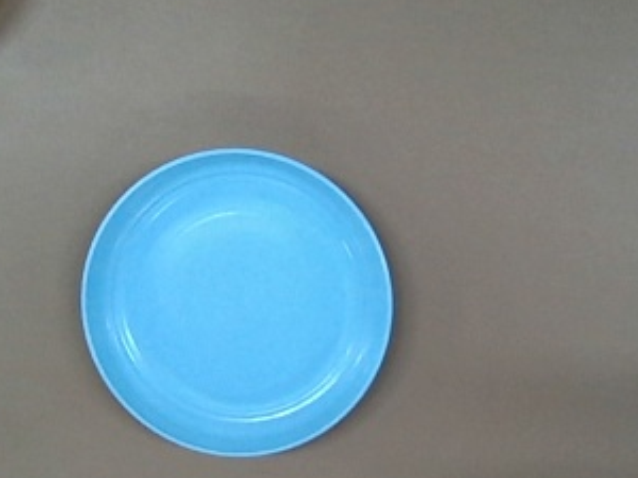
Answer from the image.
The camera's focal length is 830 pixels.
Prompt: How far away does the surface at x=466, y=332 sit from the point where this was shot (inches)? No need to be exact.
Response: Somewhere near 21 in.

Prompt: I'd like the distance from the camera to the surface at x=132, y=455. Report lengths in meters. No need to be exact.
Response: Approximately 0.56 m.

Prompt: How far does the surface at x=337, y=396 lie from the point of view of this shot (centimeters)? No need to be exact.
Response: I'd say 53 cm.

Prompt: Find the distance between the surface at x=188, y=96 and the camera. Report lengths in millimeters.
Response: Approximately 538 mm.

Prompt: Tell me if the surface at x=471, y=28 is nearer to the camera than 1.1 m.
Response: Yes.

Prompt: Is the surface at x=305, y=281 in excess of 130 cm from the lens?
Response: No.

